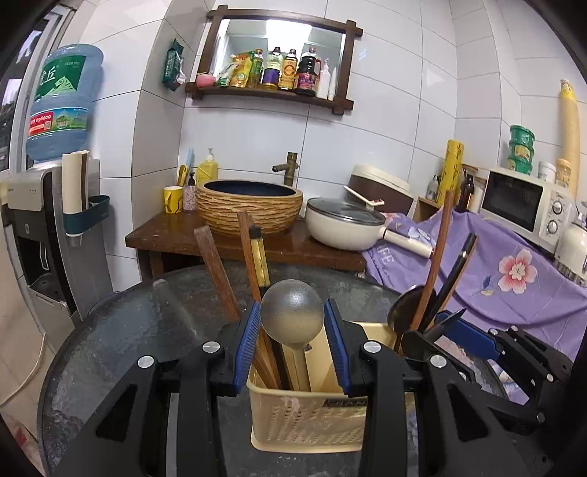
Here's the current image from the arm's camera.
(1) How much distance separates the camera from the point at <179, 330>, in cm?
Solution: 31.7 cm
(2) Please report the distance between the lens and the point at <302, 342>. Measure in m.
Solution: 0.116 m
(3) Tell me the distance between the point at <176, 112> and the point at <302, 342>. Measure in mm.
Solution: 1057 mm
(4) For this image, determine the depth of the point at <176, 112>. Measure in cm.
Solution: 76.6 cm
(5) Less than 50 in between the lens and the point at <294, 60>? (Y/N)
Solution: Y
